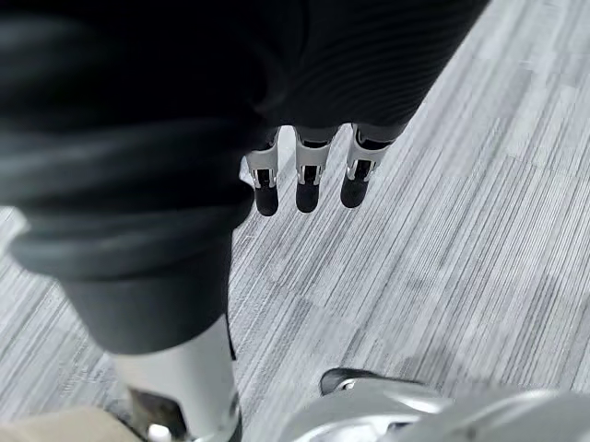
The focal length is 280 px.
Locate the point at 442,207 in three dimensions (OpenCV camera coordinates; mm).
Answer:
(301, -49, 546)

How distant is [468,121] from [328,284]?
451 millimetres

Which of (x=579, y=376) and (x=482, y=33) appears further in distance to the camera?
(x=482, y=33)

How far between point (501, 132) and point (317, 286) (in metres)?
0.487

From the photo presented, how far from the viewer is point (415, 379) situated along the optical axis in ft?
1.559

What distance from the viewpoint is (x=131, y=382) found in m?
0.066

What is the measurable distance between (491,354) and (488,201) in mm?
277

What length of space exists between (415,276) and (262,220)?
1.063ft

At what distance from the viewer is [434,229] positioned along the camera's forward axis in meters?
0.538

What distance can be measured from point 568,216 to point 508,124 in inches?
8.28

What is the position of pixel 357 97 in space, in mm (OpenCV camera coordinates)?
(17, -33, 68)

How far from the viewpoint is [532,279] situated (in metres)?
0.489

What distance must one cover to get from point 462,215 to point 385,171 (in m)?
0.168

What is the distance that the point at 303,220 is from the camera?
1.925ft

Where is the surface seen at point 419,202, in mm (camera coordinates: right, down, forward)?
(262, -61, 556)

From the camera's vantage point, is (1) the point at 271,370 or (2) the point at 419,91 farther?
(1) the point at 271,370

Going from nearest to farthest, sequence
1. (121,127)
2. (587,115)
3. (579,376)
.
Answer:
(121,127), (579,376), (587,115)

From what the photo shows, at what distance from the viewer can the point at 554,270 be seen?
0.486 meters

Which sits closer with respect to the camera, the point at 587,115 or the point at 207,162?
the point at 207,162

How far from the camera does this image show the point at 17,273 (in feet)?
2.263

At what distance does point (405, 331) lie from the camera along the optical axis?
1.631 feet

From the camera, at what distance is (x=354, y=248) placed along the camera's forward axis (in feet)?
1.809

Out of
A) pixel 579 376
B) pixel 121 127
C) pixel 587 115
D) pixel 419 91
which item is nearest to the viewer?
pixel 121 127
